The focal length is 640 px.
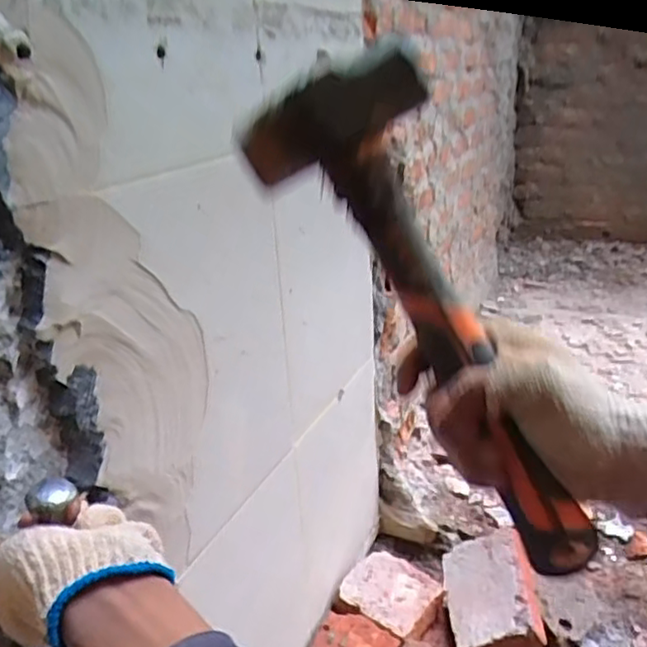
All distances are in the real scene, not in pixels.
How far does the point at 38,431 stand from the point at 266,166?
0.770ft

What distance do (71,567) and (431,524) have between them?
31.15 inches

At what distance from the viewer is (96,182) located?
408 millimetres

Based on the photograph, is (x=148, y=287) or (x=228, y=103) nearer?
(x=148, y=287)

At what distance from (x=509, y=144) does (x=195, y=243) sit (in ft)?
7.04

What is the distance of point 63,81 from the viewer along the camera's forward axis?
376mm

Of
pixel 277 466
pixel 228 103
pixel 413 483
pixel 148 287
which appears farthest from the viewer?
pixel 413 483

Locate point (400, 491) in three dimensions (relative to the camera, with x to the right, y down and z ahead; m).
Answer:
(0.124, 0.270, 1.024)

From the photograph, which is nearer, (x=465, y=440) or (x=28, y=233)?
(x=465, y=440)

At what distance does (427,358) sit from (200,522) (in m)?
0.32

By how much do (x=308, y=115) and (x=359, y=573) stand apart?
730 mm

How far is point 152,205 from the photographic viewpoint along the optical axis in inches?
18.18

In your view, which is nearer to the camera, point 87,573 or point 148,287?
point 87,573

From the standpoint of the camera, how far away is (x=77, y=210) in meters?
0.40

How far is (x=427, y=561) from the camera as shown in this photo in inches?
40.86

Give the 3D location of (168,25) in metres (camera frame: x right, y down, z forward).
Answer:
(-0.109, -0.210, 0.448)

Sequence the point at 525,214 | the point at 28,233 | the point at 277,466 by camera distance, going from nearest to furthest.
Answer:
the point at 28,233 → the point at 277,466 → the point at 525,214

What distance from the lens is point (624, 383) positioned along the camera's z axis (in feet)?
4.85

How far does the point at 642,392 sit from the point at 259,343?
115.9cm

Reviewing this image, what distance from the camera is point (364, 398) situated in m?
0.96

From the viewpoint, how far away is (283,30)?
58.8cm

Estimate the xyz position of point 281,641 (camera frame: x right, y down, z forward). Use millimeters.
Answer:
(-51, 389, 778)

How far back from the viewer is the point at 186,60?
0.47 m
